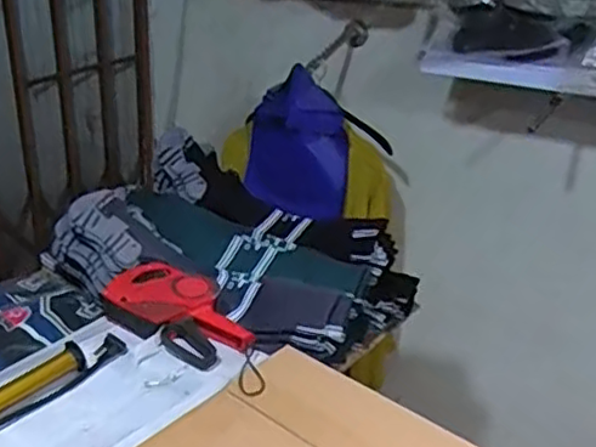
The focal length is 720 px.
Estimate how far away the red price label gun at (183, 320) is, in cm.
100.2
